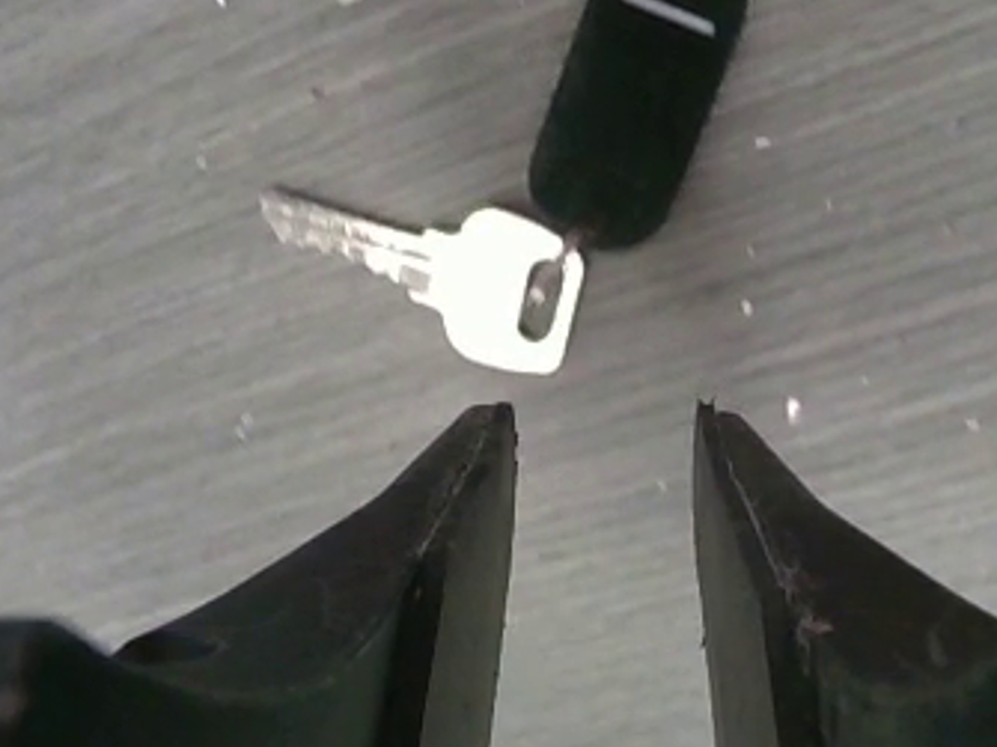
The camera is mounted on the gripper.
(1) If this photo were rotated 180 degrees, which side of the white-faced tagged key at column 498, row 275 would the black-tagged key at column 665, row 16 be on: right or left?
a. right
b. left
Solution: b
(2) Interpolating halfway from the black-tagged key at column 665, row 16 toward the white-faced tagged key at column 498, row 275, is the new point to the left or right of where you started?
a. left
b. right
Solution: a
